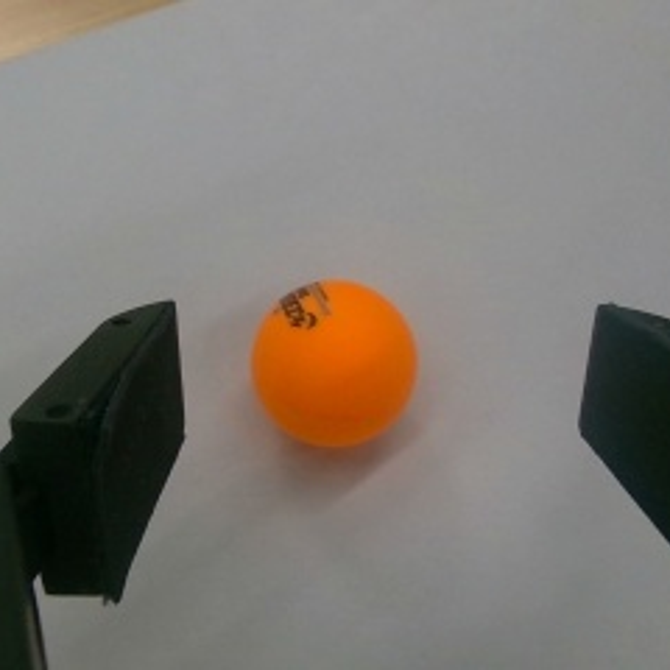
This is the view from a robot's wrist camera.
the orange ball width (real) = 1.5 inches
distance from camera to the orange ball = 5.2 inches
